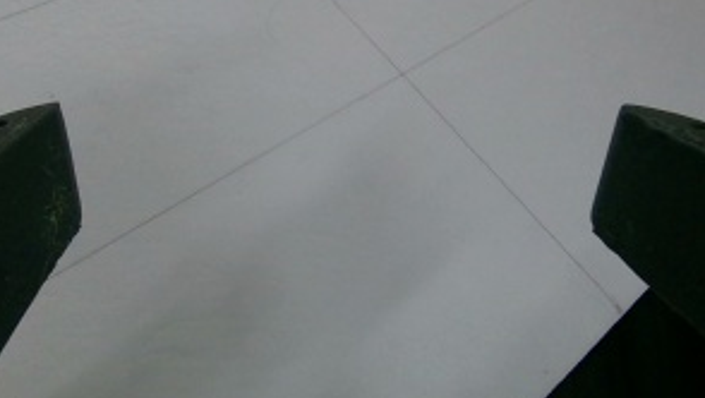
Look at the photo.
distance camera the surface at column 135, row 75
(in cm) Somewhere near 16.8 cm.
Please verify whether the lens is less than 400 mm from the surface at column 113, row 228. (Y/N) Y
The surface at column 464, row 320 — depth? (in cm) 16.1 cm, roughly.
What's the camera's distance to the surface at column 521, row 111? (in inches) It's about 7.9 in away.
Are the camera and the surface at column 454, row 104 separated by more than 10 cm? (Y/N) Y
